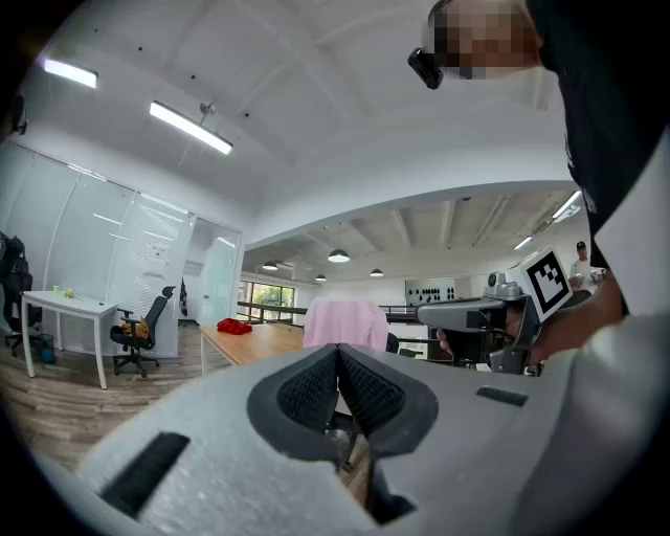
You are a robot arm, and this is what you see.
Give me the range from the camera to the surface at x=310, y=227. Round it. Looks like 239 cm.
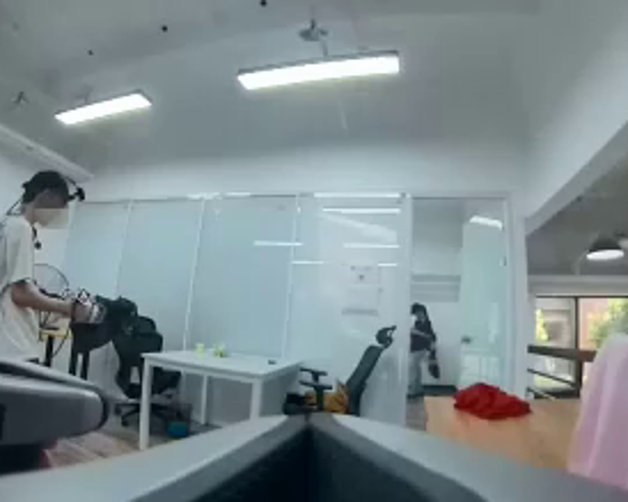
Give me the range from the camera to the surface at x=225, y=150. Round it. Looks like 416 cm.
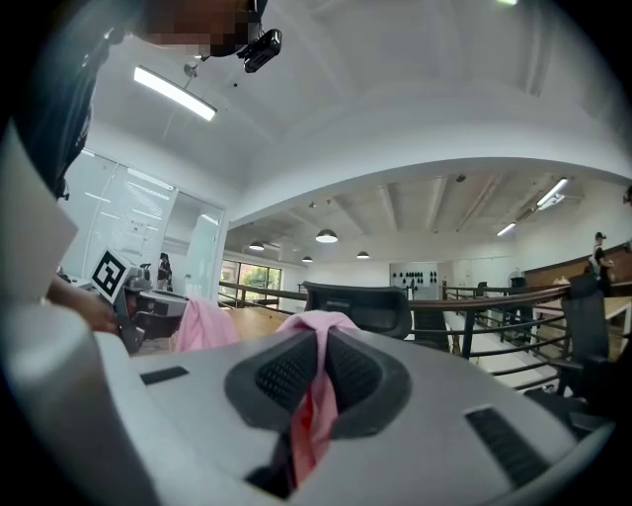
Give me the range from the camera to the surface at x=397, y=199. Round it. Looks like 457 cm.
